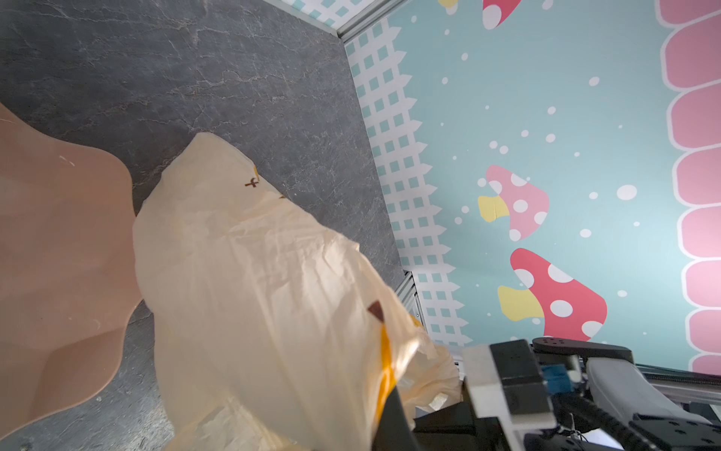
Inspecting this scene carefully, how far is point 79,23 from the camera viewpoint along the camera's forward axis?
27.8 centimetres

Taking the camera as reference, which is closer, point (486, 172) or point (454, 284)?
point (486, 172)

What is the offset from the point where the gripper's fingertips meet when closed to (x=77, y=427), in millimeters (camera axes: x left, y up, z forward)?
(268, -132, 142)

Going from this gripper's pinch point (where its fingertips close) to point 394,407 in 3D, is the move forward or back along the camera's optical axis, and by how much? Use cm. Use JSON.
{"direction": "back", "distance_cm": 2.9}

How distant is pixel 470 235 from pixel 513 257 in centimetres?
12.2

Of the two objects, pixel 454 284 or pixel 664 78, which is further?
pixel 454 284

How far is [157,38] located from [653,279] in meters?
1.01

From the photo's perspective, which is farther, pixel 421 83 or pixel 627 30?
pixel 421 83

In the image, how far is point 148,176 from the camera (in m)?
0.31

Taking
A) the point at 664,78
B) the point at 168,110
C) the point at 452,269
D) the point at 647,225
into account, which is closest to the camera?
the point at 168,110

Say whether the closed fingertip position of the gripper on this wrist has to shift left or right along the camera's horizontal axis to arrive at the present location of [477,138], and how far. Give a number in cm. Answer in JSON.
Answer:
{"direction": "right", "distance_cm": 29.5}

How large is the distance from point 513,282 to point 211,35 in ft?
2.80

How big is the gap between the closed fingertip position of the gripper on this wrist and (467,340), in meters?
0.88

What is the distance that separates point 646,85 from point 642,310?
46.3 centimetres

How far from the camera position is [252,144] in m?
0.43

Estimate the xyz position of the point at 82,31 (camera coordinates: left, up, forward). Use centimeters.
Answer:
(31.3, 19.2, 27.9)

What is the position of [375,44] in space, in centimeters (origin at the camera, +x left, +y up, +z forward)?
(-3.0, 47.1, 73.3)

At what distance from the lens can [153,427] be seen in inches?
10.95

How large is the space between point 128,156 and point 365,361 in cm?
36.6

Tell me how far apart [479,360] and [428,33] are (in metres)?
0.73

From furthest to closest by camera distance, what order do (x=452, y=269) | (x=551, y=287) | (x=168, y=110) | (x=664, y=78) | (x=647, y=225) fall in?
(x=452, y=269) > (x=551, y=287) > (x=647, y=225) > (x=664, y=78) > (x=168, y=110)

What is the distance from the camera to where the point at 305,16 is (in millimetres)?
622

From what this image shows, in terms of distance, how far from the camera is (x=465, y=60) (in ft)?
2.07

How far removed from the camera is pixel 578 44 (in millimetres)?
524

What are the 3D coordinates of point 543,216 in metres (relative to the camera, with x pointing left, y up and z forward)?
(-0.448, 0.004, 0.635)

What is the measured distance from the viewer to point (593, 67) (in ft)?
1.71

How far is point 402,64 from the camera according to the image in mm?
709
